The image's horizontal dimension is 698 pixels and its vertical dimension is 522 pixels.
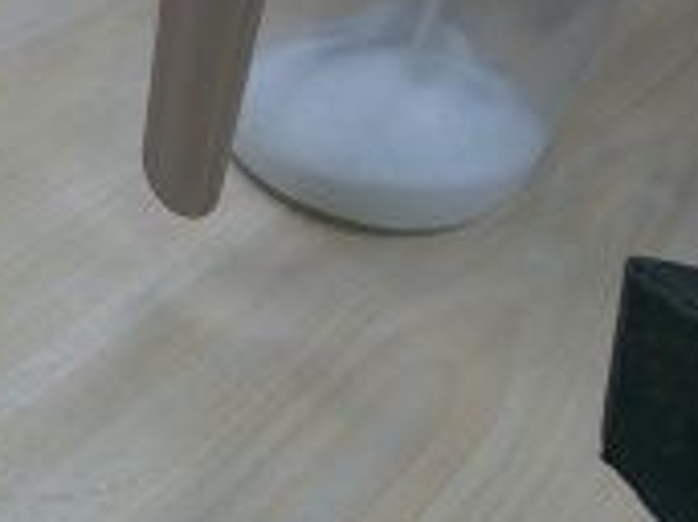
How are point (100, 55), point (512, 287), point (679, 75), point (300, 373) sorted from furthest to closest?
point (679, 75) → point (100, 55) → point (512, 287) → point (300, 373)

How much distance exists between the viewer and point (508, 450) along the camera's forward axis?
16.8 centimetres

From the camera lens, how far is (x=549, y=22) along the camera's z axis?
0.539 feet

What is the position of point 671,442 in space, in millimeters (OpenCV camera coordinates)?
(32, 18, 94)

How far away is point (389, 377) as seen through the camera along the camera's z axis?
17.2cm

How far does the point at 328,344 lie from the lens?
174 millimetres

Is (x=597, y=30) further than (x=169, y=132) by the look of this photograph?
Yes

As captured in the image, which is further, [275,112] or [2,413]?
[275,112]

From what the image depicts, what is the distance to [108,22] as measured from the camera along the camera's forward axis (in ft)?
0.728

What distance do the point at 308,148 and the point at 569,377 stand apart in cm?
6.8

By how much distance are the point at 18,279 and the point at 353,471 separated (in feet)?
0.242

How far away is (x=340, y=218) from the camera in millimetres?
195

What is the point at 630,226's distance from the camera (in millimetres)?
213

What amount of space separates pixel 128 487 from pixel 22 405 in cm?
2.4

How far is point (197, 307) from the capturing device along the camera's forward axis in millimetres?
172

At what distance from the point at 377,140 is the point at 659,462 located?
0.095 m

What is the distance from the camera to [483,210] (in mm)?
200

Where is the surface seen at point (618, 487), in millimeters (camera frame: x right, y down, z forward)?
(48, 41, 169)

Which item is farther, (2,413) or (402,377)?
(402,377)

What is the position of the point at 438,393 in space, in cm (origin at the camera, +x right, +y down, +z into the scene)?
(1.6, 2.5, 17.2)

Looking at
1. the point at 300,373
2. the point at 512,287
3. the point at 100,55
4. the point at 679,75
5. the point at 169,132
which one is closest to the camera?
the point at 169,132

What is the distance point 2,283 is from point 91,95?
5.9 centimetres

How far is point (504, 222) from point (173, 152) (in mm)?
86
